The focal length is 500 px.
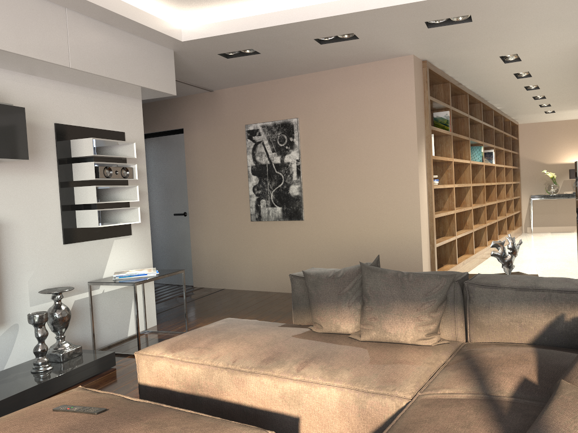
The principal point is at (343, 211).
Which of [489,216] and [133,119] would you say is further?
[489,216]

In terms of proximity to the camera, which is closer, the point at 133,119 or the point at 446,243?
the point at 133,119

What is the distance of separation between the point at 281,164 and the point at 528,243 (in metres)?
5.64

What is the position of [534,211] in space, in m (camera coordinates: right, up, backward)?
(4.36, 0.00, -11.36)

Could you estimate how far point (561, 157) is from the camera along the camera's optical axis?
1111cm

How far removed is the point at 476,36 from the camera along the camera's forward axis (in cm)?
449

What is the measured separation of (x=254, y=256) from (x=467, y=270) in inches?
109

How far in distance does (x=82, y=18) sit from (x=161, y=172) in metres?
3.46

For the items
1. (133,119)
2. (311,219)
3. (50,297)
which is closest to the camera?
(50,297)

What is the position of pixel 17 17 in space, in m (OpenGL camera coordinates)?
(-1.98, 1.18, -3.02)

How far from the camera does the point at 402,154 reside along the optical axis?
509 cm

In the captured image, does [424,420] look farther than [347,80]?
No

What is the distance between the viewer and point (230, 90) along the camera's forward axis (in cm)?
608

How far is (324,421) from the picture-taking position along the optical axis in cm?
204

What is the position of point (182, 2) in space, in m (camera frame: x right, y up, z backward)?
(-1.24, 1.62, -3.84)

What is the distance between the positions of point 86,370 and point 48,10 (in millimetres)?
2366

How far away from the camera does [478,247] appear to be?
7.72m

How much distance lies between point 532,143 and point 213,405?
10515mm

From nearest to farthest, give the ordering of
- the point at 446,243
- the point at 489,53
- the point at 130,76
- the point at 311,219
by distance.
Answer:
the point at 130,76 → the point at 489,53 → the point at 311,219 → the point at 446,243

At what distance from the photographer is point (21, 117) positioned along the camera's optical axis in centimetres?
302

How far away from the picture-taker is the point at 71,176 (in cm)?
380

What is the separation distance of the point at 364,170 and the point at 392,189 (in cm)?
37

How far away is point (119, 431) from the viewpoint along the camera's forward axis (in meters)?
1.59
